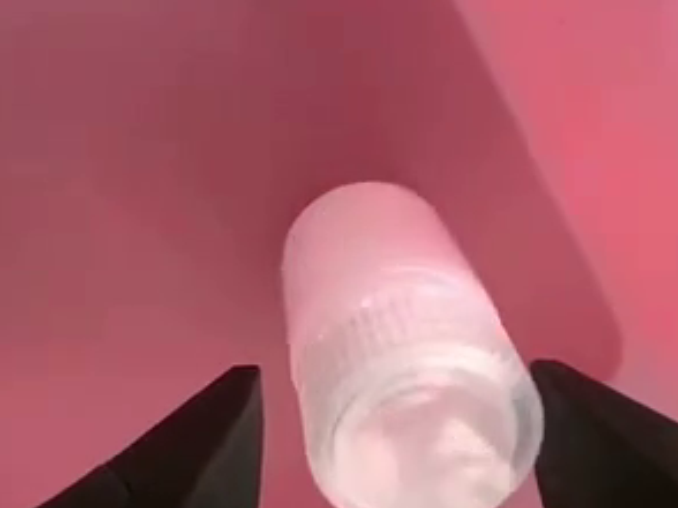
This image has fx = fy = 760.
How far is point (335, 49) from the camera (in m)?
0.143
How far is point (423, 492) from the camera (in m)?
0.099
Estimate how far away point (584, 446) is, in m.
0.087
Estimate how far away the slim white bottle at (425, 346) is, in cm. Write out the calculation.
Physical span ≈ 2.9 cm
Edge pixels: (299, 394), (500, 319)
Apparent span = √((500 - 299)² + (394 - 319)²) = 215 px
Distance = focal length · physical span / apparent span = 760 · 2.9 / 215 = 10.3 cm
